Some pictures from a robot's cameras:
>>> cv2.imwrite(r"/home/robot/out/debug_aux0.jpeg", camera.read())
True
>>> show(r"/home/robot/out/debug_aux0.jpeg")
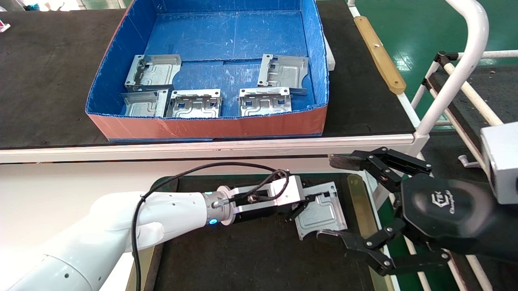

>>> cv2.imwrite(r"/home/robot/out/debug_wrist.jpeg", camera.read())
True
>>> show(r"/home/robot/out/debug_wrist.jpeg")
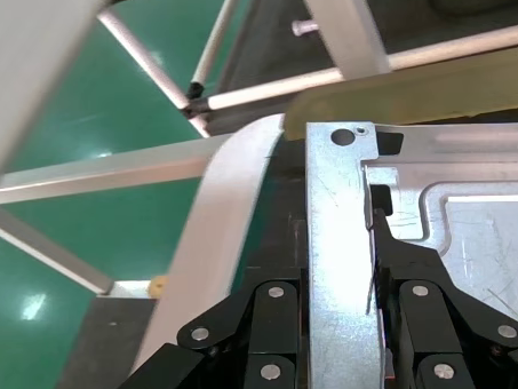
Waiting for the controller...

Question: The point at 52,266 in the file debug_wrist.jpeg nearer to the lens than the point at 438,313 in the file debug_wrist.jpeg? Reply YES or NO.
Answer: NO

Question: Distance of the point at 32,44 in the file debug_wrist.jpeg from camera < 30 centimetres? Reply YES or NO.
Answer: YES

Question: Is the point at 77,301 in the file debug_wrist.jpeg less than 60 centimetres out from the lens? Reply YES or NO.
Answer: NO

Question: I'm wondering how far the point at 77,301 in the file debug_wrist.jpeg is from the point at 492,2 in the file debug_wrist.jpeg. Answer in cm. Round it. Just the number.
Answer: 101

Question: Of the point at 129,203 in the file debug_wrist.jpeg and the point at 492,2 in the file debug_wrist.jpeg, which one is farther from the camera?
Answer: point at 129,203 in the file debug_wrist.jpeg

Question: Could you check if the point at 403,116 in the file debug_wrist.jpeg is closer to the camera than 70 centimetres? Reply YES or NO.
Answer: YES

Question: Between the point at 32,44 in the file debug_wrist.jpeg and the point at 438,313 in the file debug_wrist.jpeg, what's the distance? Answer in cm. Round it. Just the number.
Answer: 12

